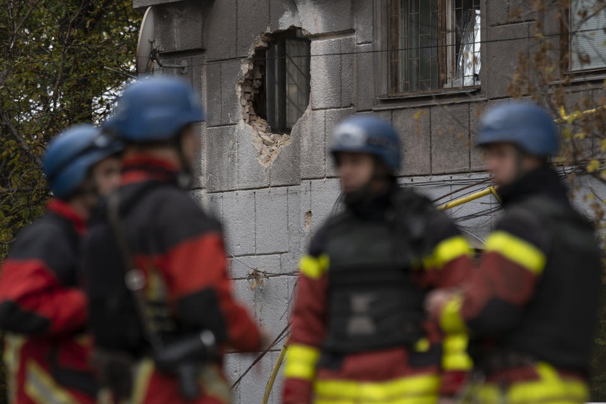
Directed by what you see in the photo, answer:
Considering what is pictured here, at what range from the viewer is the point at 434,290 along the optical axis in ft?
26.0

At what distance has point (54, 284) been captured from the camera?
25.8 ft

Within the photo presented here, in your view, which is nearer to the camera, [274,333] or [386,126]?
[386,126]

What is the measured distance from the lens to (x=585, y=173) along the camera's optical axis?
17.0 m

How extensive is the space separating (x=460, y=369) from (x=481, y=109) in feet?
33.8

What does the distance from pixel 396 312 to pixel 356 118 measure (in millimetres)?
1041

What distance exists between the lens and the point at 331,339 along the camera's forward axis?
7982 mm

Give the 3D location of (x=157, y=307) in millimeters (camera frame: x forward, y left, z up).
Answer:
(6611, 504, -364)

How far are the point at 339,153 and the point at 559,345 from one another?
5.77 ft

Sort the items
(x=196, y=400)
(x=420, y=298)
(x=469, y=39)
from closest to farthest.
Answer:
(x=196, y=400)
(x=420, y=298)
(x=469, y=39)

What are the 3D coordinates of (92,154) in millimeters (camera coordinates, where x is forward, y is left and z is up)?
(8479, 935, 212)

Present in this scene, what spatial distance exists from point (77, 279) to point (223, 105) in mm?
13475

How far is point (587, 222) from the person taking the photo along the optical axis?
7392mm

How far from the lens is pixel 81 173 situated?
334 inches

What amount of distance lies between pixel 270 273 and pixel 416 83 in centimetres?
263

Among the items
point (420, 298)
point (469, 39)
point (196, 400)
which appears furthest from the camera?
point (469, 39)

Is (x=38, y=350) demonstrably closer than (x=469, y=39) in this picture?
Yes

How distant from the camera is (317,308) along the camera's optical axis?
8266 mm

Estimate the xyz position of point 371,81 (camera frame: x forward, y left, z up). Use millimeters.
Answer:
(19798, -710, 1253)

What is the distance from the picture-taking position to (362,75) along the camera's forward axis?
65.4 feet

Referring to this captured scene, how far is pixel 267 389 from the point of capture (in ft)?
64.2

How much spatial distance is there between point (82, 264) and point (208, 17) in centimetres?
1491

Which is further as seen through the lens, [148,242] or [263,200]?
[263,200]
